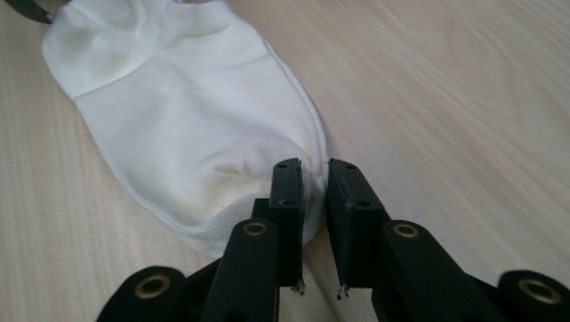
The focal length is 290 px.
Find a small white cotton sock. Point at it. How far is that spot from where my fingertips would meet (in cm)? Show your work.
Where the fingertips would meet: pixel (307, 177), depth ≈ 11.2 cm
Small white cotton sock: pixel (180, 86), depth ≈ 11.5 cm
Forward = object depth − fingertip depth = 11.5 − 11.2 = 0.3 cm
Right of the fingertips ≈ -5.0 cm
Down from the fingertips ≈ -3.6 cm
Straight-line distance = √(forward² + right² + down²) = √(0.3² + (-5.0)² + (-3.6)²) = 6.2 cm
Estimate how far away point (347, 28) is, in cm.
15.7
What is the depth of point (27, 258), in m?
0.11
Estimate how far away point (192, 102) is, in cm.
11.0
